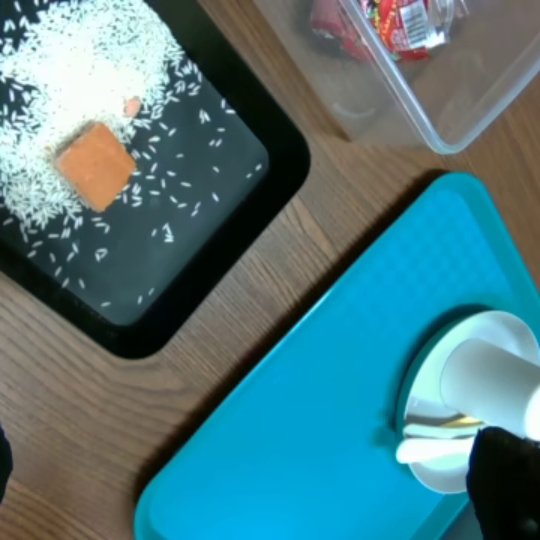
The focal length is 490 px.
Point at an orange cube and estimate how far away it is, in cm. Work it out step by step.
Position in the image: (96, 164)
Edge pixels: (73, 142), (121, 189)
Apparent size = sqrt((121 - 73)^2 + (189 - 142)^2) = 67 px
Actual size ≈ 3.8 cm
Depth = focal length * actual size / apparent size = 490 * 3.8 / 67 = 27.8 cm
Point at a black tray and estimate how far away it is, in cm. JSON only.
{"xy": [159, 276], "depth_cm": 33.7}
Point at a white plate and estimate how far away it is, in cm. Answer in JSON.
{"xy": [494, 327], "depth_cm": 47.1}
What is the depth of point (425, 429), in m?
0.432
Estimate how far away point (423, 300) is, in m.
0.440
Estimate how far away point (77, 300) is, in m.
0.318
